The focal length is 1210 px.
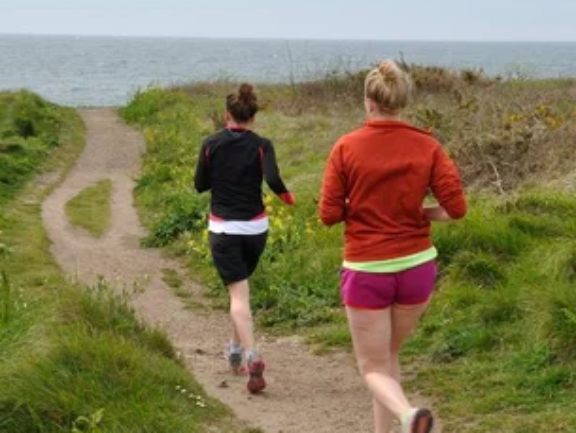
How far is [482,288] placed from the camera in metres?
9.99

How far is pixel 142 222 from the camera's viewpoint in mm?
17300

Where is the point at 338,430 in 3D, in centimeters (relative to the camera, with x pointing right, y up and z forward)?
(33, -137, 778)

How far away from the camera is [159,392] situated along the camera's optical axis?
23.4ft

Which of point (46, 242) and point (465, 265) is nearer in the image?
point (465, 265)

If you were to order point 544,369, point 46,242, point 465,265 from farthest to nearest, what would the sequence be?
point 46,242 → point 465,265 → point 544,369

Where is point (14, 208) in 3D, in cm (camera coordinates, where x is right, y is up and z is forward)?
(-411, 11, 1802)

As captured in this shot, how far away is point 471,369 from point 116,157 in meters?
18.6

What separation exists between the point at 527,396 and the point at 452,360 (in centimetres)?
111

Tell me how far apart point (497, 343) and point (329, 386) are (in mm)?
1248

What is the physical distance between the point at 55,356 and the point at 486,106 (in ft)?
41.6

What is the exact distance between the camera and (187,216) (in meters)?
15.4

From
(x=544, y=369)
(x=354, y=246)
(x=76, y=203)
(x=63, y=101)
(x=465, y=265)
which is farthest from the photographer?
(x=63, y=101)

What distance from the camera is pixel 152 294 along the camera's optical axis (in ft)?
40.3

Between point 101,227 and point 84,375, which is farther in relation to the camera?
point 101,227

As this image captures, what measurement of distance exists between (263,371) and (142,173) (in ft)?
45.9

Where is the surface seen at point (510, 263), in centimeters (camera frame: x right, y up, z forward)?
(191, -41, 1048)

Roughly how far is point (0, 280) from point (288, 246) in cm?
290

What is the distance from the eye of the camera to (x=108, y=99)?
70876mm

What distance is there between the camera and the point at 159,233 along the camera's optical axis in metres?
15.3

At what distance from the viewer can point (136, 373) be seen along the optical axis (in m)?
7.19

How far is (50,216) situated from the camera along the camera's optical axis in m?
17.7

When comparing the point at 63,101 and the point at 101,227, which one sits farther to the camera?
the point at 63,101
